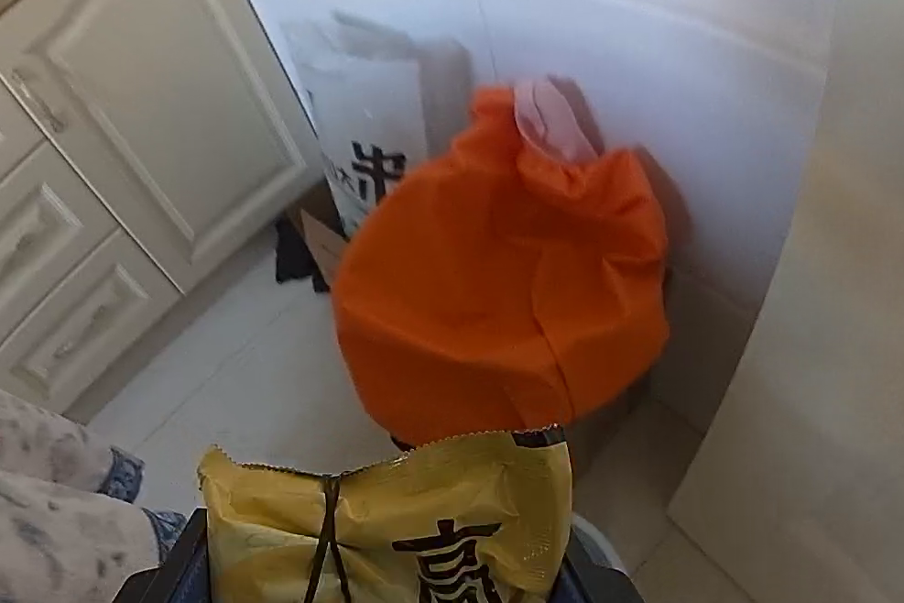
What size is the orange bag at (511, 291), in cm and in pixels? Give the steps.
Actual span ≈ 28.4 cm
Opposite edges: (395, 189), (622, 389)
Span in pixels = √((622 - 395)² + (389 - 189)²) = 303 px
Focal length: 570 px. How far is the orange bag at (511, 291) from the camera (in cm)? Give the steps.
Depth = focal length × actual span / span in pixels = 570 × 28.4 / 303 = 53.4 cm
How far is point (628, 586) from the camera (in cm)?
8.4
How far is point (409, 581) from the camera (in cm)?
9.3
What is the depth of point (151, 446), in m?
1.045
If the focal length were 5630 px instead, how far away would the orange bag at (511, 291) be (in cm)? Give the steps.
Depth = focal length × actual span / span in pixels = 5630 × 28.4 / 303 = 527.7 cm
